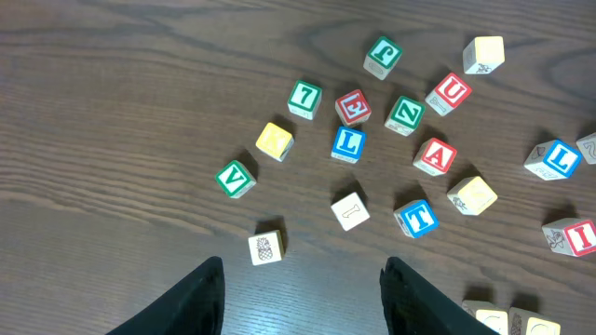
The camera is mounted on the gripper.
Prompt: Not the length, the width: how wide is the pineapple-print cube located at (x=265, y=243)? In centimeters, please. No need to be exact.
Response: ~3cm

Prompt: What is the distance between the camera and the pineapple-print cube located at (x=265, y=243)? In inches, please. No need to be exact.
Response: ~12in

